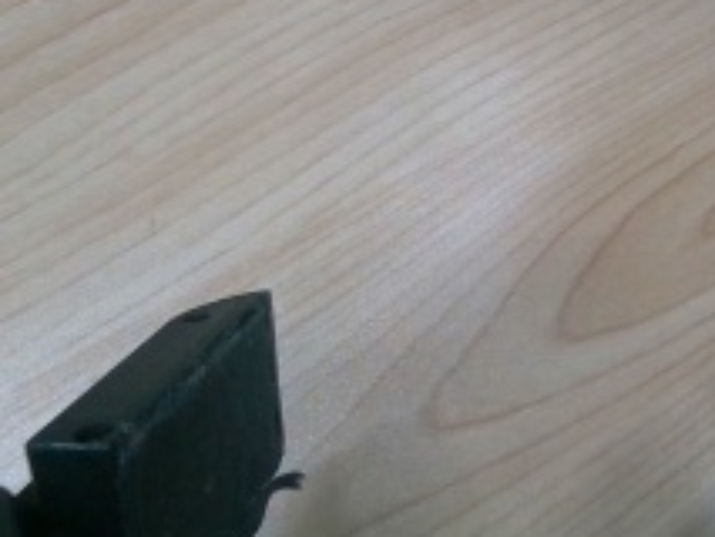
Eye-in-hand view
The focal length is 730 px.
- the spot at 139,333 camera distance: 5.0 in
- Distance (the spot at 293,370, the spot at 139,333): 1.0 in
- the spot at 293,370 depth estimate: 4.8 in
- the spot at 481,11 depth: 6.7 in
